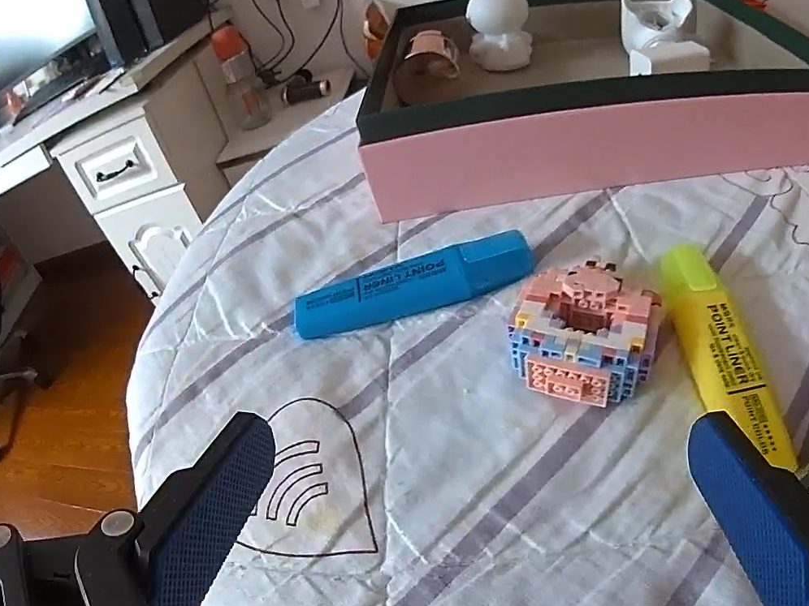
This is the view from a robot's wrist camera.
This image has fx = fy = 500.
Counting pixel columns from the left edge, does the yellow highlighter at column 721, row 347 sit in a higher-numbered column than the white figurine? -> yes
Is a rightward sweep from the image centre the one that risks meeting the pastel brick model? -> yes
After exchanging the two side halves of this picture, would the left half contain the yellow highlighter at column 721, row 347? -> yes
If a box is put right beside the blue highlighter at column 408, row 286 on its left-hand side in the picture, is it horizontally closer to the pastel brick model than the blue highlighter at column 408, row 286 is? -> no
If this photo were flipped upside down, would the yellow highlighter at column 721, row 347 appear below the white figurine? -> no
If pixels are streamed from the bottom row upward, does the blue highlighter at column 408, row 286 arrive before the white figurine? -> yes
